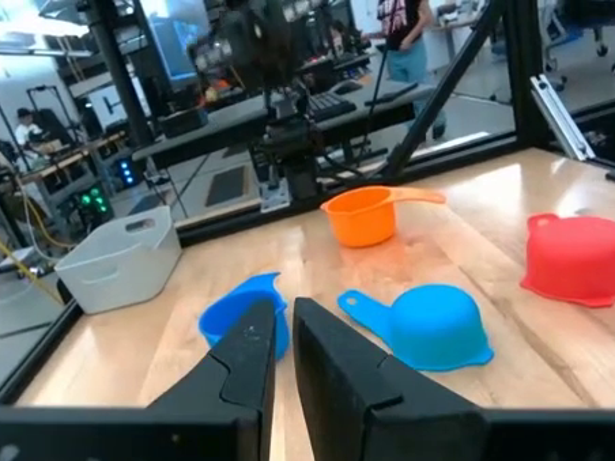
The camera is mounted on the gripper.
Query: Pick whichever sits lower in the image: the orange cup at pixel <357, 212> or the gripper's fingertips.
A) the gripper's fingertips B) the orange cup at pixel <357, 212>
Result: A
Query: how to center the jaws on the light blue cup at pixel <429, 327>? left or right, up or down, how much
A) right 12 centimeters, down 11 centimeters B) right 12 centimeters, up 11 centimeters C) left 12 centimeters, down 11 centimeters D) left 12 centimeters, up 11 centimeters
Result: A
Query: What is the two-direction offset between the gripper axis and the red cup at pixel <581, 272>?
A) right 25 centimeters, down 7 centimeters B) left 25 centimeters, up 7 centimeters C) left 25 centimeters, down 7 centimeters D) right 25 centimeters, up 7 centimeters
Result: A
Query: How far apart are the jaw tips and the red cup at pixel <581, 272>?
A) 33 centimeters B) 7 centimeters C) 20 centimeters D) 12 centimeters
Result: A
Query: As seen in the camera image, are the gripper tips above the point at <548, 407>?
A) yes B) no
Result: A
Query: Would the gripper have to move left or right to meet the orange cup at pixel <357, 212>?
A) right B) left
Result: A
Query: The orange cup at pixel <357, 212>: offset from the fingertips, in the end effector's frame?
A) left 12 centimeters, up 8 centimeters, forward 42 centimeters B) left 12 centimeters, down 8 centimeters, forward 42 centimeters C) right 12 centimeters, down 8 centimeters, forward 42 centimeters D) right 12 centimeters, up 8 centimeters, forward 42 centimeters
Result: C
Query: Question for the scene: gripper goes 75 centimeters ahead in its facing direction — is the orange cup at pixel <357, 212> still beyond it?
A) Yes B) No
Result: B
